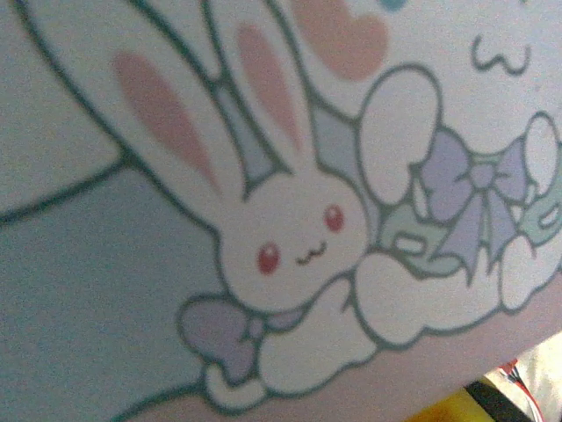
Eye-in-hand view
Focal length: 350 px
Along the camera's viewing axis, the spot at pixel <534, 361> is 26.3 cm out.
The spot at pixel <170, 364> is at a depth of 3.1 cm.
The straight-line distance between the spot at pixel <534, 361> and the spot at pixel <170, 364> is 32.8 cm.
